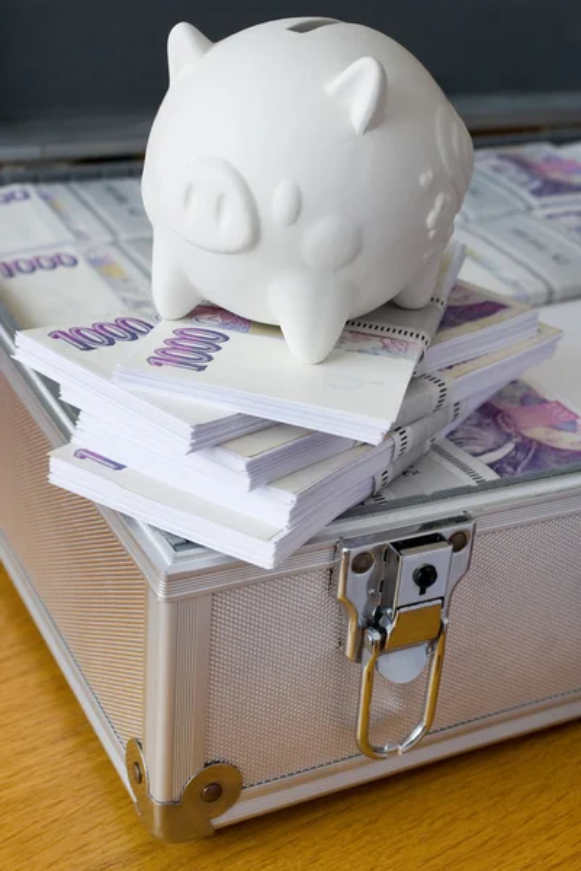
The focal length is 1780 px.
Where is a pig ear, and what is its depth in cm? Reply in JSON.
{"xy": [360, 93], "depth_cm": 45.8}
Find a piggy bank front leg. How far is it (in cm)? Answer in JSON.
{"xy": [170, 282], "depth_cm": 49.4}
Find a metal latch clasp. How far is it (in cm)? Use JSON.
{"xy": [401, 613], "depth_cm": 49.4}
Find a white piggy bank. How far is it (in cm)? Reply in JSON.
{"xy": [299, 176], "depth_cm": 45.9}
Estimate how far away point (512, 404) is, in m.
0.56
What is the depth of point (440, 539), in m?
0.49
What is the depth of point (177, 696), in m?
0.47
